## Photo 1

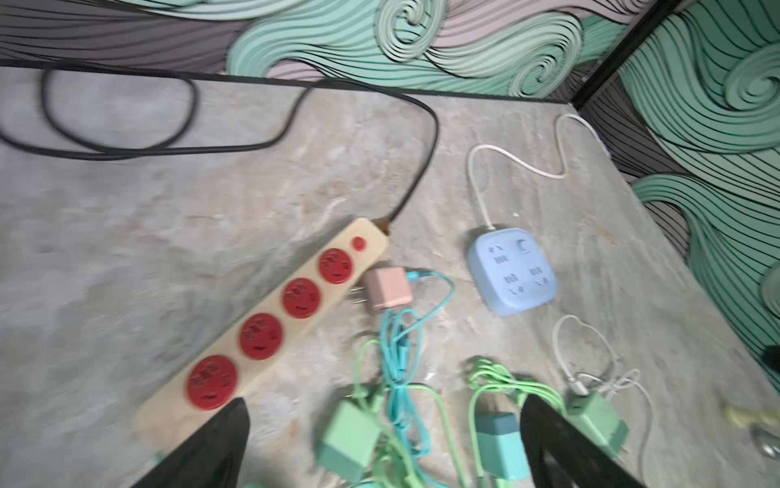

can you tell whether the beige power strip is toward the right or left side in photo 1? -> left
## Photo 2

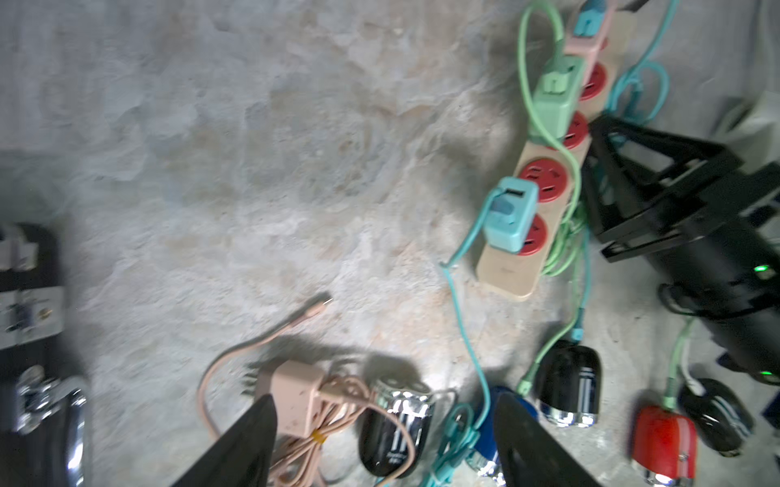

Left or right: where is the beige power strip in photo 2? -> right
